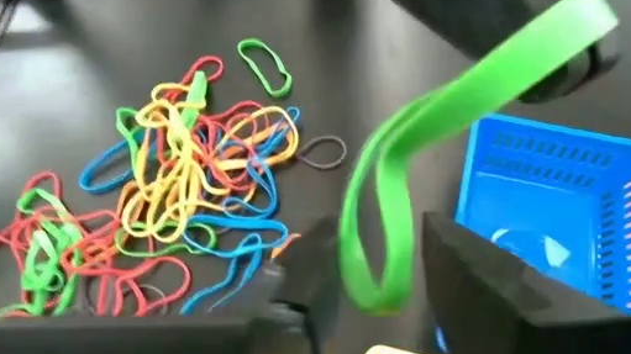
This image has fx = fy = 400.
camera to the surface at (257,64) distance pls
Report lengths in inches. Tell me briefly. That's 15 inches.
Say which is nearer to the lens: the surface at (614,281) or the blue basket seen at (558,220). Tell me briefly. That's the surface at (614,281).
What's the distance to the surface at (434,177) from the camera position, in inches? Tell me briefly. It's about 12 inches away.
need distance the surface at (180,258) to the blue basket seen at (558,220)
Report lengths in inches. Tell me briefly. Roughly 11 inches in a straight line.
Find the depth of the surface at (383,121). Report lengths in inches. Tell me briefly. Roughly 13 inches from the viewpoint.
